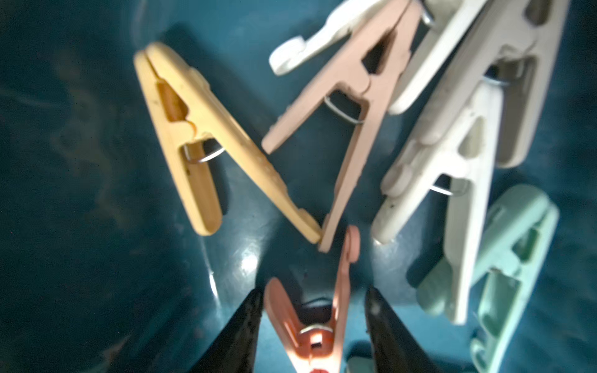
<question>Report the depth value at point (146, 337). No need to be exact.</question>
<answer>7 cm</answer>
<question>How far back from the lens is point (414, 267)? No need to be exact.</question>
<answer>9 cm</answer>
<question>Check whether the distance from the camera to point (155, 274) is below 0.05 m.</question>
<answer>nope</answer>
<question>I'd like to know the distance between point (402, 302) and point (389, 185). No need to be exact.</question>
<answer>5 cm</answer>
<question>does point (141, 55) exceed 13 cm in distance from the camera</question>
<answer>nope</answer>
